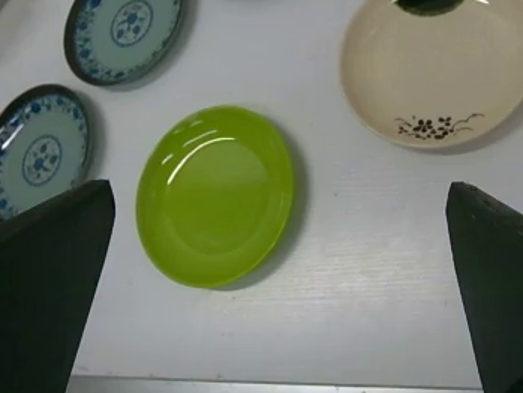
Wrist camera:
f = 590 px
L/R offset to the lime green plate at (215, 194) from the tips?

It's 7 cm to the left.

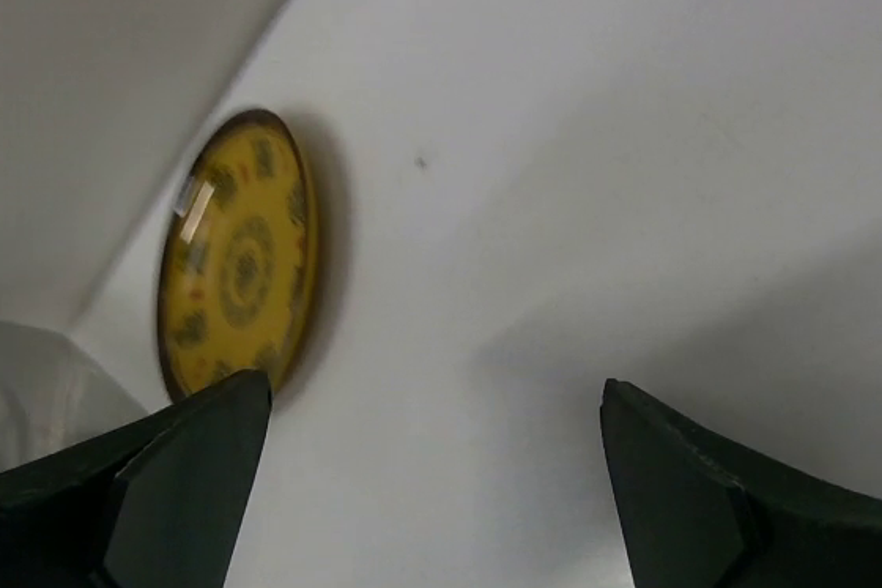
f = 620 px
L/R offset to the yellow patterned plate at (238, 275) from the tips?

It's 10 cm to the left.

